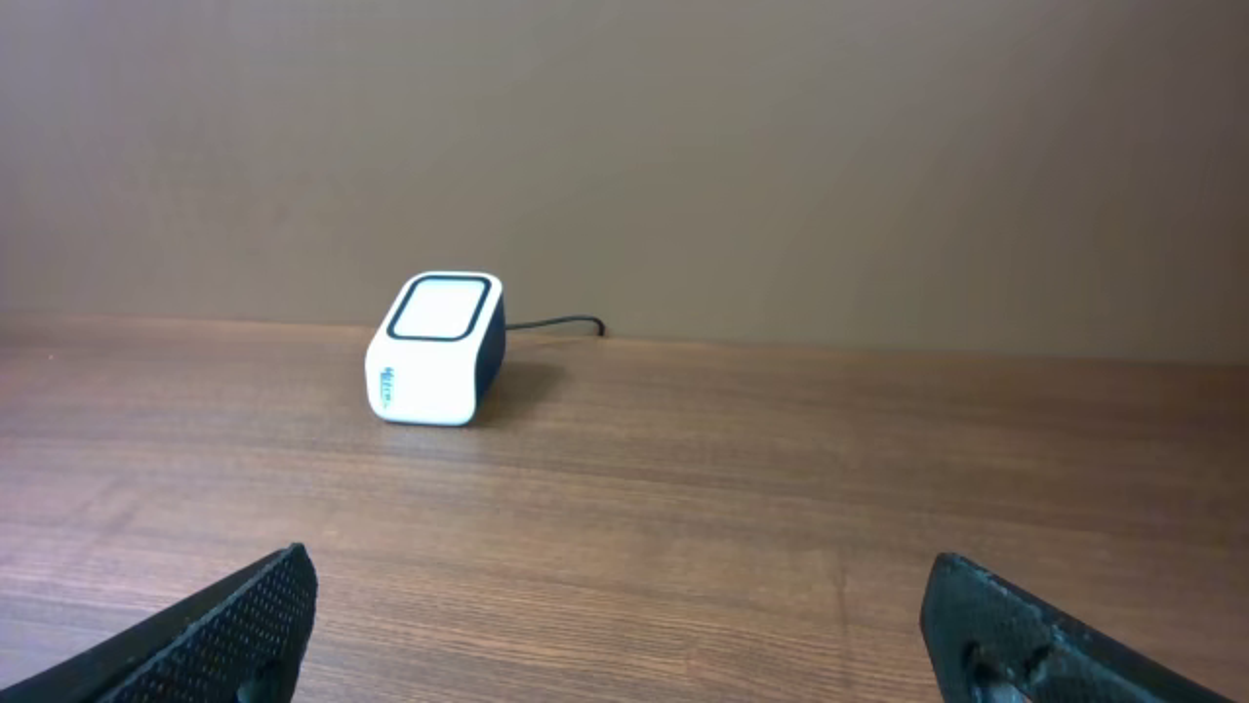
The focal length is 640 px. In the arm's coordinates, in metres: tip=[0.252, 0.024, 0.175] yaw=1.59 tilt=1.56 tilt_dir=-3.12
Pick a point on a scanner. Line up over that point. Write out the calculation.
Scanner: pixel (438, 350)
Where the gripper would land: below the picture
Gap right in the picture ≈ -0.141 m
Gap up in the picture ≈ 0.362 m
Picture right, in the arm's axes = (cos(yaw), sin(yaw)) = (cos(1.59), sin(1.59)) = (-0.019, 1.000)
Picture up, in the arm's axes = (-sin(yaw), cos(yaw)) = (-1.000, -0.019)
Move = gap right * picture right + gap up * picture up = -0.141 * (-0.019, 1.000) + 0.362 * (-1.000, -0.019) = (-0.359, -0.148) m
New position = tip + move = (0.252, 0.024) + (-0.359, -0.148) = (-0.107, -0.124) m
Distance to move = sqrt((-0.359)^2 + (-0.148)^2) = 0.388 m
Lined up already (within 0.02 m)? 0.388 >= 0.02, so no
